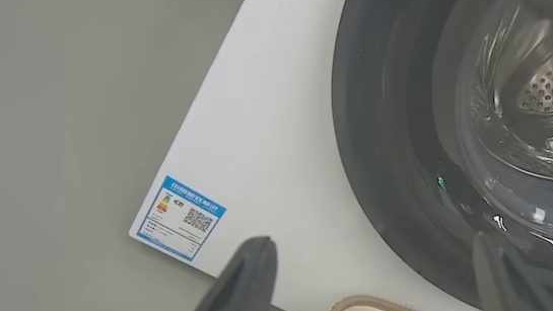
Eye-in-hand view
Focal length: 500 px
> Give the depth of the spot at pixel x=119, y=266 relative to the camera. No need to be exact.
0.59 m
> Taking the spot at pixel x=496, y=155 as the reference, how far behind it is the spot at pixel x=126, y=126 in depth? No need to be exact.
0.28 m
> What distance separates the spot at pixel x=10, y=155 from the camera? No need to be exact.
0.62 m
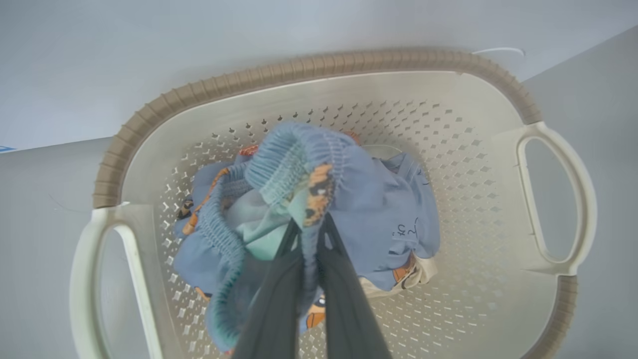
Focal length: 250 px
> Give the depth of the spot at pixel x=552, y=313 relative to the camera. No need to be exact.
0.17 m
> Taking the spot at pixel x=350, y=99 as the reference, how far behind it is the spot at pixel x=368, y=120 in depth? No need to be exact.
0.03 m
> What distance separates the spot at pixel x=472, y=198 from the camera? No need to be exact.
0.23 m
